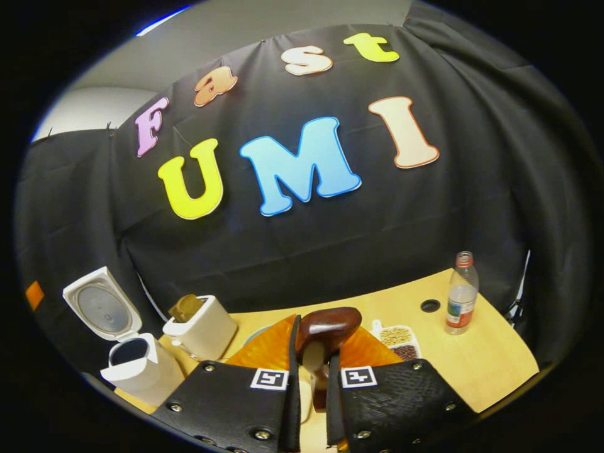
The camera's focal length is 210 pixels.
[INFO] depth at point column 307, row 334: 0.075 m
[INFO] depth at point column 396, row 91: 0.524 m
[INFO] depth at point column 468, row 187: 0.511 m
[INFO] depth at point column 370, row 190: 0.610 m
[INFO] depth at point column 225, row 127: 0.644 m
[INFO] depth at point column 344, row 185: 0.625 m
